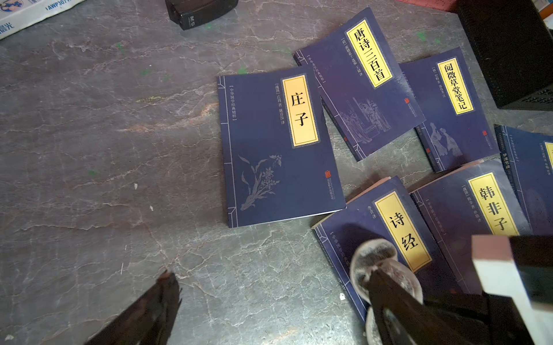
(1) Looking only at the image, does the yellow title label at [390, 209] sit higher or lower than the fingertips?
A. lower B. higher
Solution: B.
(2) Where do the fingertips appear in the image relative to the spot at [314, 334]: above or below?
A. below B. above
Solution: B.
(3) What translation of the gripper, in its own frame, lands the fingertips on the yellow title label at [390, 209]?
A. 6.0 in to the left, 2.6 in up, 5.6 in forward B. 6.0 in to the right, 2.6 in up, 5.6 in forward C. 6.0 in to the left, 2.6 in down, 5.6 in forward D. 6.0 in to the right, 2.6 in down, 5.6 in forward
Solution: D.
